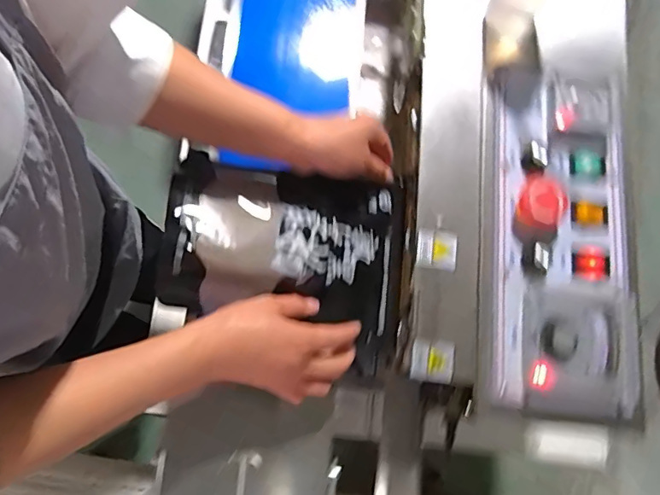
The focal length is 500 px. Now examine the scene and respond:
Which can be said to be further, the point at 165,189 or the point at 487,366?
the point at 165,189

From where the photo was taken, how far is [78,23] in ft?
1.13

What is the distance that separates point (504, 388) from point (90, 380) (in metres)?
0.31

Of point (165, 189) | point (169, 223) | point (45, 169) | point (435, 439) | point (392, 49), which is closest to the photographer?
point (45, 169)

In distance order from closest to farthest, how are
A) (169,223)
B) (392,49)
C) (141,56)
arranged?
(141,56) → (169,223) → (392,49)

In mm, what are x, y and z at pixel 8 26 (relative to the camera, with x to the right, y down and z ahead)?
(-161, -111, 241)

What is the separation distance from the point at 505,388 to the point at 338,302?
16.0 cm

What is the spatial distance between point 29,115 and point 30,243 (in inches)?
2.64

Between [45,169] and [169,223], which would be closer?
[45,169]

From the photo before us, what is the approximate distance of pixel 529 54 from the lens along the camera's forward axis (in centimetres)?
48.0

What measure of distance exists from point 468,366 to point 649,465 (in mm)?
1327

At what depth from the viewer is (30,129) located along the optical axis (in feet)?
0.80

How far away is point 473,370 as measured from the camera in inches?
15.82

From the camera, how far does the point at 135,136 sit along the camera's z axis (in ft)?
3.79

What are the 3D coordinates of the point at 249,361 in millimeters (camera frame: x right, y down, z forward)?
(-63, 89, 387)

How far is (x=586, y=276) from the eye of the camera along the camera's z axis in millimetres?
418

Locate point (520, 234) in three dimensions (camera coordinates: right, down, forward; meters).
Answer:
(0.155, -0.011, 0.415)

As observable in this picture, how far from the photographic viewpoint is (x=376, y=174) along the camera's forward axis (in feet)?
1.57

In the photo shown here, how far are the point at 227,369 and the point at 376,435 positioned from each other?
31.3 centimetres

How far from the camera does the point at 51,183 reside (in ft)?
0.89

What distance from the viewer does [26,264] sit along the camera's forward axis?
0.26 meters

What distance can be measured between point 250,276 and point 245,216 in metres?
0.06
